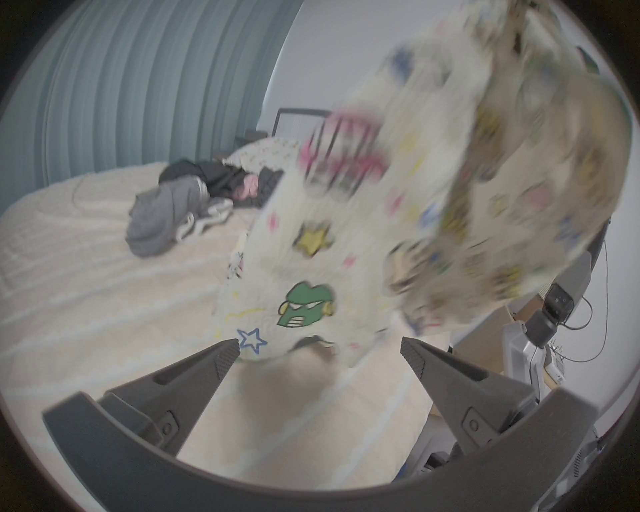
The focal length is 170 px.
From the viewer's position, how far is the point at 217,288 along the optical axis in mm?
255

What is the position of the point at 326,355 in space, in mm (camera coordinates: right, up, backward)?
(10, -140, -222)

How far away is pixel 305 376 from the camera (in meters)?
0.19

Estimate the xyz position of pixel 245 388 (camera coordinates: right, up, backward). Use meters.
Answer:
(-0.083, -0.152, -0.157)

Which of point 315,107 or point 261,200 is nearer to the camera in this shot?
point 261,200

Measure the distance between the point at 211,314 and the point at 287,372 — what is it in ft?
0.43

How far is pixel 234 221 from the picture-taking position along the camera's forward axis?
440mm

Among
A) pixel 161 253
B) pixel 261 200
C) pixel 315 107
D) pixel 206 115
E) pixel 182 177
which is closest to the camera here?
pixel 161 253

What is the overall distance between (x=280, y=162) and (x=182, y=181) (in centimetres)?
53.4

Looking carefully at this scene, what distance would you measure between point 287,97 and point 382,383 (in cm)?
156.4

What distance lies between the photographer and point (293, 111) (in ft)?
3.06

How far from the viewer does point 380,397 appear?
18.6 centimetres

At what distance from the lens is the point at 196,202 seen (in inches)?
13.14

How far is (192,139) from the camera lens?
0.96m

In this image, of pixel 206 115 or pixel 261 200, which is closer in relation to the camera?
pixel 261 200

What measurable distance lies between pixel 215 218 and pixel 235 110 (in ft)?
4.56

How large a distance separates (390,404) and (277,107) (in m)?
1.65

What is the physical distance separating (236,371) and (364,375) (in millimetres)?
171

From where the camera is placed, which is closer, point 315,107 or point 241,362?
point 241,362

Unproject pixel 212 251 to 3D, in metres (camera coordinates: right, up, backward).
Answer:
(-0.216, 0.008, -0.317)

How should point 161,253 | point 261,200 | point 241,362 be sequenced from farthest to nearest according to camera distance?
point 261,200 → point 161,253 → point 241,362

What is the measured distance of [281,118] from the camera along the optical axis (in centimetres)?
101.7

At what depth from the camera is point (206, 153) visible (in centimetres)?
114.9
